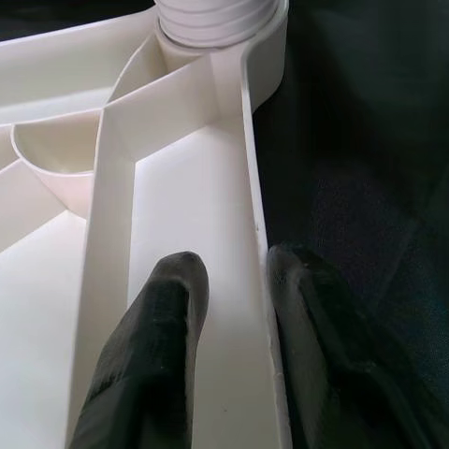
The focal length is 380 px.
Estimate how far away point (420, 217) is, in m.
0.133
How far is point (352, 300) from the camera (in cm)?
7.1
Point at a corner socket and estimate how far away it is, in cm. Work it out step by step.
Position in the image: (217, 19)
Endpoints: (159, 24), (264, 24)
Span in pixels = 264 - 159 = 105 px
Real span: about 4.3 cm
Distance = focal length * real span / span in pixels = 380 * 4.3 / 105 = 15.6 cm
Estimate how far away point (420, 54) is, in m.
0.171
